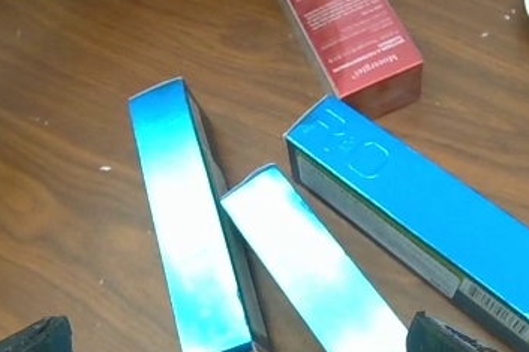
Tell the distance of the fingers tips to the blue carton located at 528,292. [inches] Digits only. 7.8
